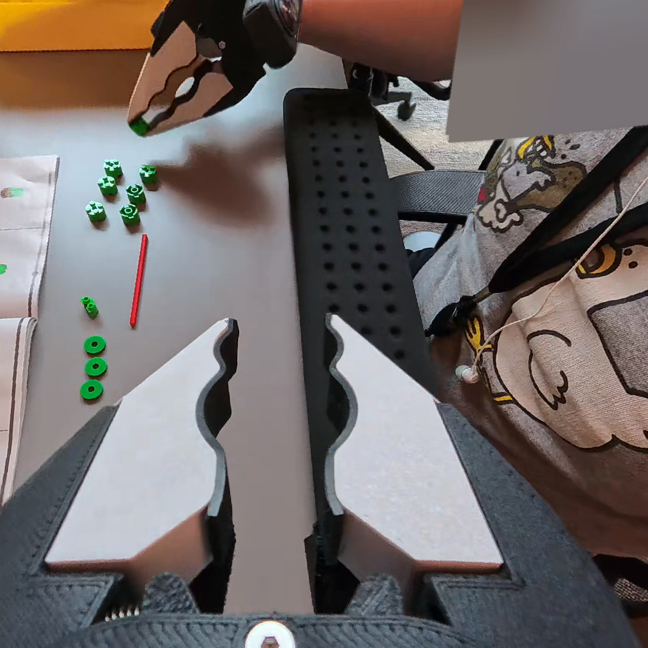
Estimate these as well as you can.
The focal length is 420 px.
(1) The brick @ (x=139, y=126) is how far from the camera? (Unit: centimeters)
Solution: 40.7 centimeters
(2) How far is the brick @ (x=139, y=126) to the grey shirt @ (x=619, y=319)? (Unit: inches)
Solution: 16.7 inches
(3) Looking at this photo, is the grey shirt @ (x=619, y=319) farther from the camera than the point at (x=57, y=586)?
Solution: yes
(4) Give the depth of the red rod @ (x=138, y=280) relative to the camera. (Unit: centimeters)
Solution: 34.7 centimeters
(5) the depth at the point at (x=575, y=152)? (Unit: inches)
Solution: 11.6 inches
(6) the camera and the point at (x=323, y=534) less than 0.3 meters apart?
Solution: yes
